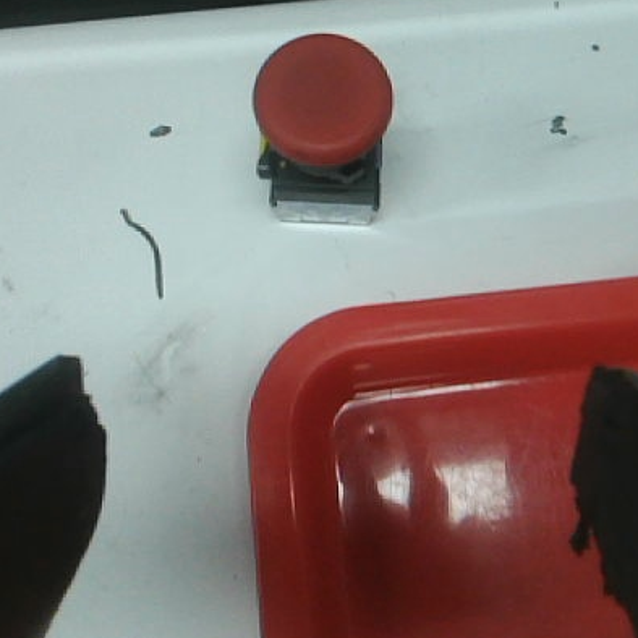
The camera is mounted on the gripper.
| the red button at (321, 88) depth (from camera) | 8.5 inches |
| the red button at (321, 88) est. width | 1.5 inches |
| the red tray at (415, 426) depth value | 10.3 inches |
